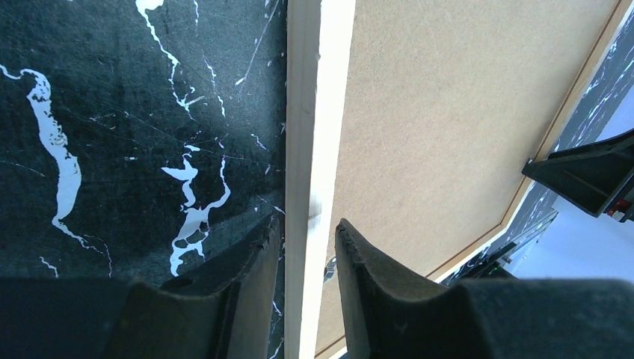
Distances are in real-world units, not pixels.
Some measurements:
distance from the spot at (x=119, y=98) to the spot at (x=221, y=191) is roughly 2 in
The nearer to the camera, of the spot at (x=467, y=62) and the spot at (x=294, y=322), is the spot at (x=467, y=62).
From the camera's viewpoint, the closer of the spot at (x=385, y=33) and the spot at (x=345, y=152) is the spot at (x=385, y=33).
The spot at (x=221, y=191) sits 6 in from the camera.
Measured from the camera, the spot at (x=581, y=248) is 27 in away.
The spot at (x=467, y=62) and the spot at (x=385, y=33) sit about 3 in from each other.
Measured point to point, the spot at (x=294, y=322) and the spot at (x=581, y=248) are 30 in apart.
